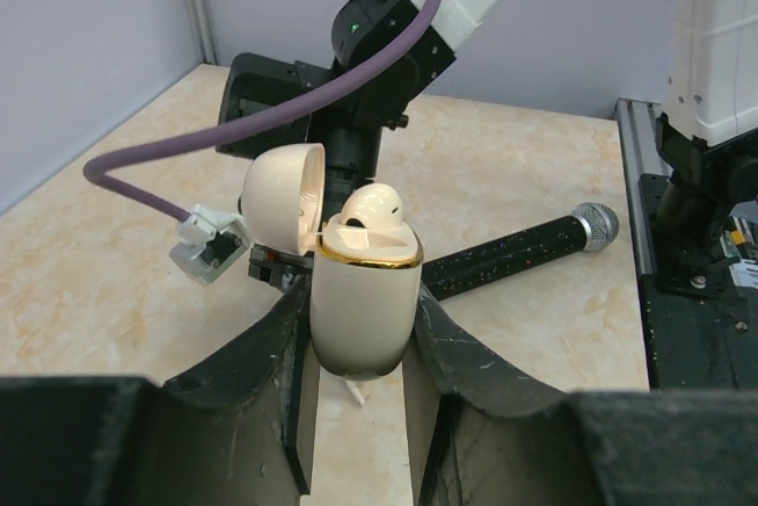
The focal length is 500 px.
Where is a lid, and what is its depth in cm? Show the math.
Location: (281, 207)
Edge pixels: (277, 249), (286, 145)
Span in the image = sqrt((286 - 277)^2 + (249 - 145)^2) = 104 px
Real span: about 2.1 cm
Depth = focal length * real span / span in the image = 500 * 2.1 / 104 = 10.1 cm
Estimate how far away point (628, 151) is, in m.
0.679
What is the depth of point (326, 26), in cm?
86.0
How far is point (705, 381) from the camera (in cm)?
41.3
